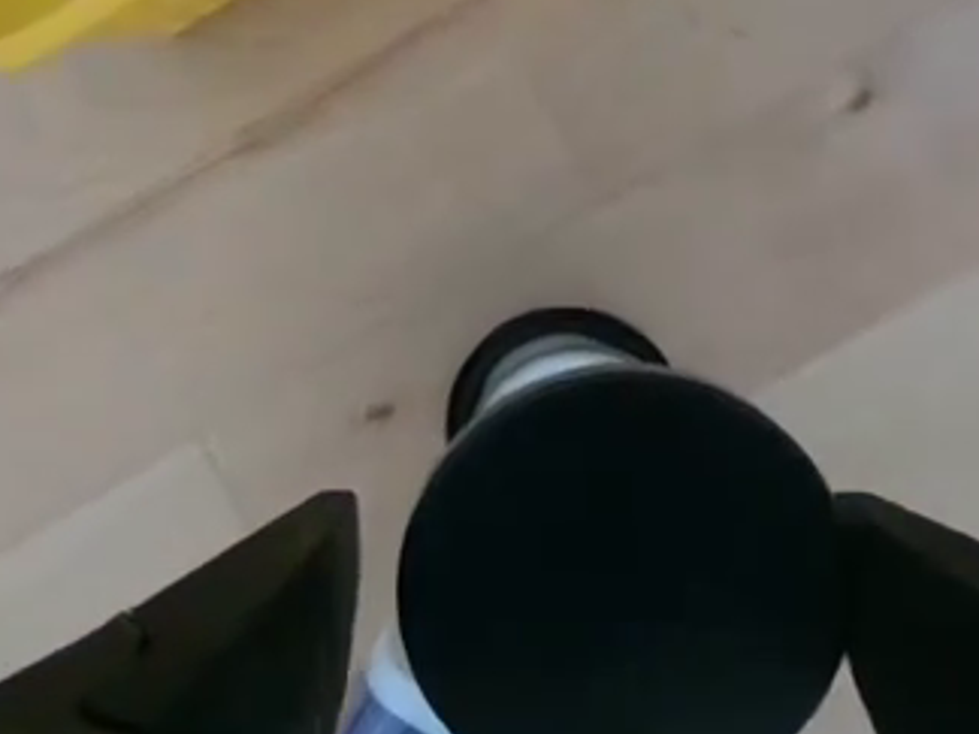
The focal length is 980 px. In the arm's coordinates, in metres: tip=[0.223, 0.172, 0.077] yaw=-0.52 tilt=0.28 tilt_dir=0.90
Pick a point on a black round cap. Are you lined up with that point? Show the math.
Black round cap: pixel (623, 560)
Going straight down, the gripper lands at: (590, 526)
Gap right in the picture ≈ 0.001 m
Gap up in the picture ≈ 0.000 m
Picture right, in the arm's axes = (cos(yaw), sin(yaw)) = (cos(-0.52), sin(-0.52)) = (0.868, -0.497)
Picture up, in the arm's axes = (-sin(yaw), cos(yaw)) = (0.497, 0.868)
Move = gap right × picture right + gap up × picture up = 0.001 × (0.868, -0.497) + 0.000 × (0.497, 0.868) = (0.001, 0.000) m
Goal = tip + move = (0.223, 0.172) + (0.001, 0.000) = (0.224, 0.172) m
Length of the move = √(0.001² + 0.000²) = 0.001 m
Lined up (within 0.02 m)? 0.001 < 0.02, so yes
